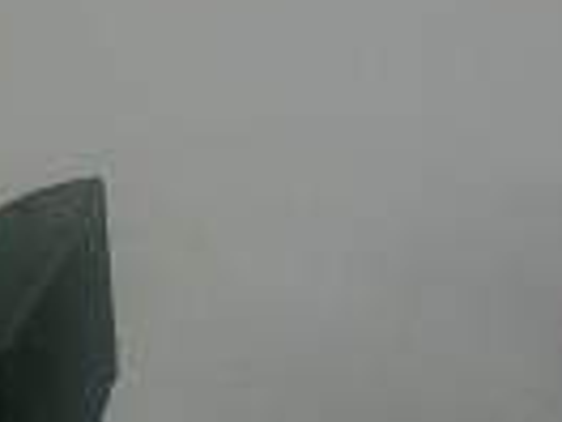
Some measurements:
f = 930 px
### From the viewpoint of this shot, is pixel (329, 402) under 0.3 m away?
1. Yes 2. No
1

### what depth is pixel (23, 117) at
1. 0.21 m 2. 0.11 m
1

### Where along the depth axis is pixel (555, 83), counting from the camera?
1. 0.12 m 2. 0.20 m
2

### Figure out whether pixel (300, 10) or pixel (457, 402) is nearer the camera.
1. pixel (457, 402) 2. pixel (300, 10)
1

